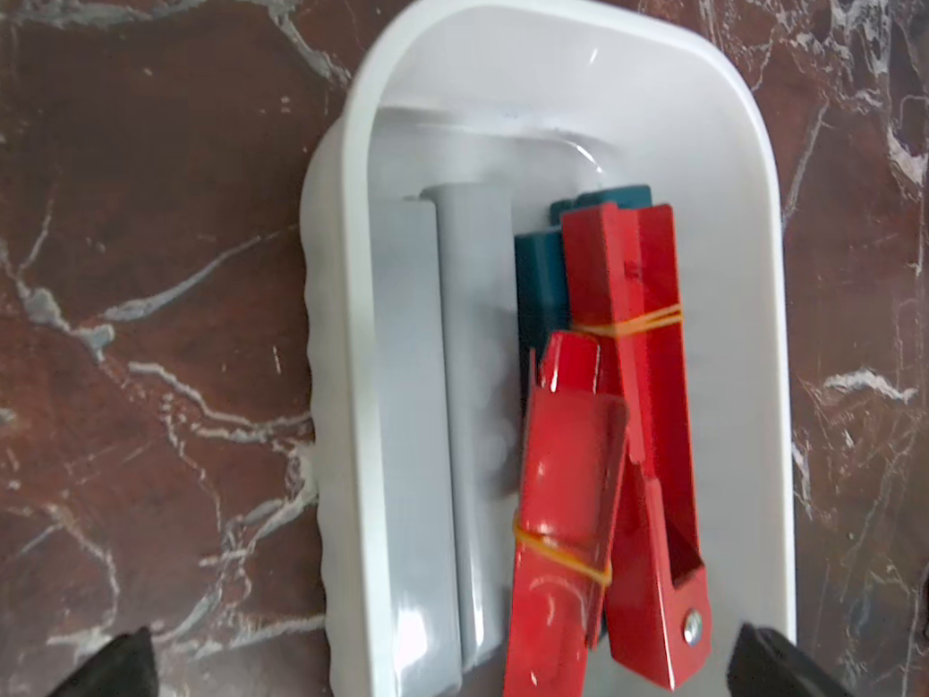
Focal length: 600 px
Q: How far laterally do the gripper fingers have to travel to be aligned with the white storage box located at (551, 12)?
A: Right 29 millimeters
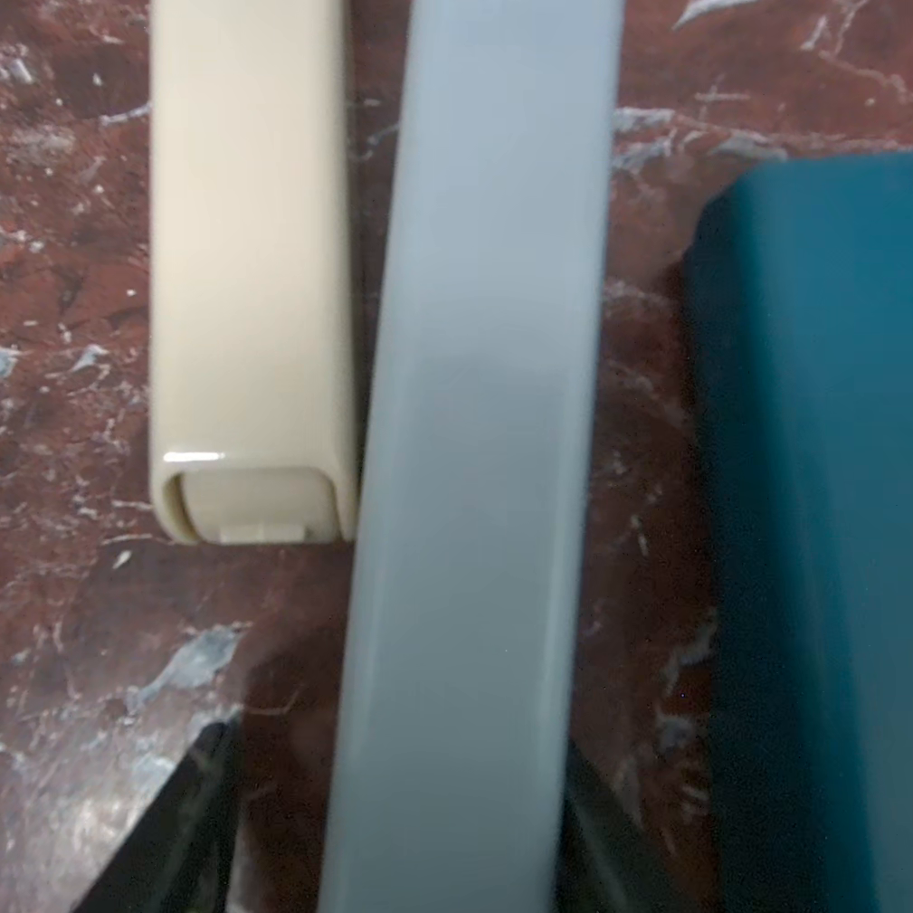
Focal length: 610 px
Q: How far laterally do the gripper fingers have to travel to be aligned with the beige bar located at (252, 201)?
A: Left 17 millimeters
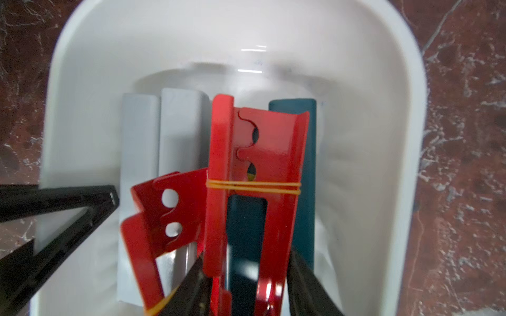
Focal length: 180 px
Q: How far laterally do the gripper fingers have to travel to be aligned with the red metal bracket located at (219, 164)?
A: Left 13 millimeters
